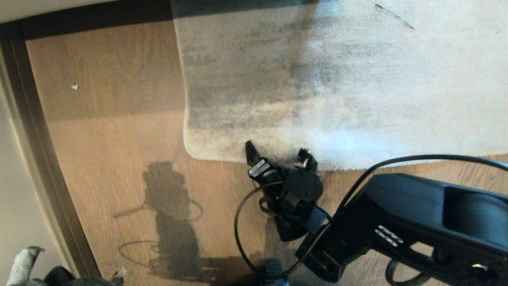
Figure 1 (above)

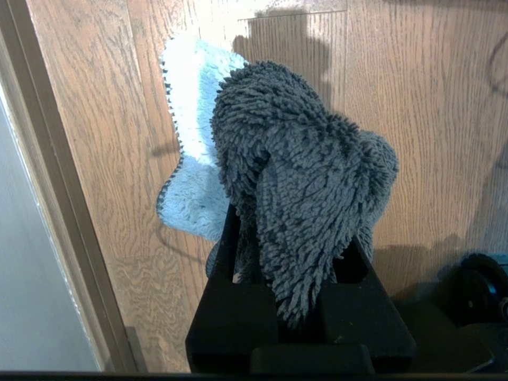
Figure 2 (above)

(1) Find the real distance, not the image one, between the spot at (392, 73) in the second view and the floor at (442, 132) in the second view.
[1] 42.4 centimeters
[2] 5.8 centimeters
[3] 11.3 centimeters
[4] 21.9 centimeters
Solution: 3
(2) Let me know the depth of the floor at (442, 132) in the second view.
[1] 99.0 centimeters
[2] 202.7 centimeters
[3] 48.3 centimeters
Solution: 3
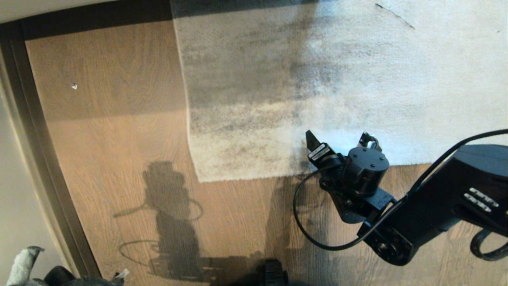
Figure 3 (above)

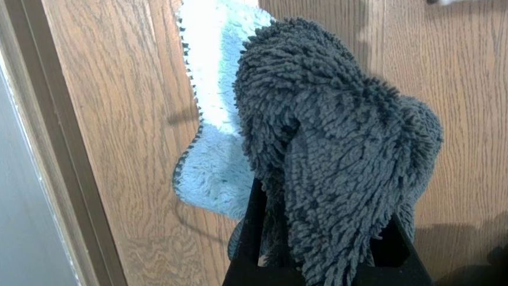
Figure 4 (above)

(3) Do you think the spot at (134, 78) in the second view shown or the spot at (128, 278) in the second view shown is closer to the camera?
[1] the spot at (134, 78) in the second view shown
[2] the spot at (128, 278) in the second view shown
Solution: 1
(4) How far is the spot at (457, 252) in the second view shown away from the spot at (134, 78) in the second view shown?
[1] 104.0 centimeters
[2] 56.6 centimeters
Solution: 2
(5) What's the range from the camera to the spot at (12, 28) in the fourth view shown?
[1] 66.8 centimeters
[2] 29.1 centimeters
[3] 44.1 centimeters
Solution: 3
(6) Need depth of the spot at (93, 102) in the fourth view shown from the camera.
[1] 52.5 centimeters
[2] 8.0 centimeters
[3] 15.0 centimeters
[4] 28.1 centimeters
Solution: 1
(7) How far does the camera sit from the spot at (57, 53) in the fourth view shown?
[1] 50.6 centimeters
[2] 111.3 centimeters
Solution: 1
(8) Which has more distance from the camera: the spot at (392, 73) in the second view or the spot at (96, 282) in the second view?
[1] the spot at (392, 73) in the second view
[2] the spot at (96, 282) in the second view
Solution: 2
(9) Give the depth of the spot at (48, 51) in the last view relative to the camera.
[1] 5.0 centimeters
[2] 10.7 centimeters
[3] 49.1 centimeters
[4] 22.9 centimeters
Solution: 3
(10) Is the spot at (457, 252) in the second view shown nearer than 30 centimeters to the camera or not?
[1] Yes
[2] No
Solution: 2
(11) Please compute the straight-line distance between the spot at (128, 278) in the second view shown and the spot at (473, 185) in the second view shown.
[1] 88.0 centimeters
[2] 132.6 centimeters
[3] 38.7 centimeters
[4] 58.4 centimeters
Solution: 4
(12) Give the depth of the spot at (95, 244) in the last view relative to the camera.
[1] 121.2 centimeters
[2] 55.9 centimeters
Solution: 2
